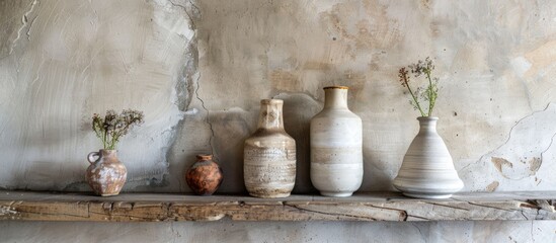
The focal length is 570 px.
Operator: From where this photo was taken, how far away is the neutral colored vase @ (336, 146)? Report lengths in m. Tell me briefly.
Robot: 1.47 meters or so.
Operator: Quick one: depth of the small round brown vase @ (105, 172)? Report lengths in m. Tell me briefly.
Robot: Close to 1.46 meters.
Operator: Depth reading at the white conical ridged vase @ (427, 166)? Report lengths in m. Tell me briefly.
Robot: Around 1.44 meters.
